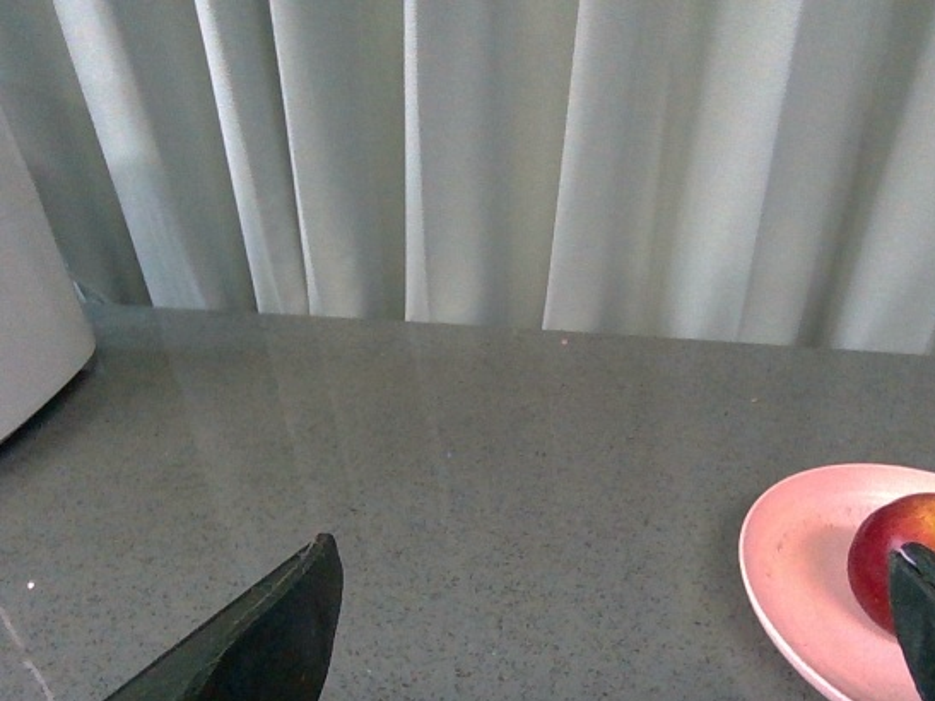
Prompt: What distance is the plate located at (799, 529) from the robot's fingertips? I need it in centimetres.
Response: About 39.6 centimetres straight-line.

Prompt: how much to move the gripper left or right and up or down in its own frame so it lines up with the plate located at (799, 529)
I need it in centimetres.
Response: It's 16.2 centimetres to the right and 22.4 centimetres down in the gripper's frame.

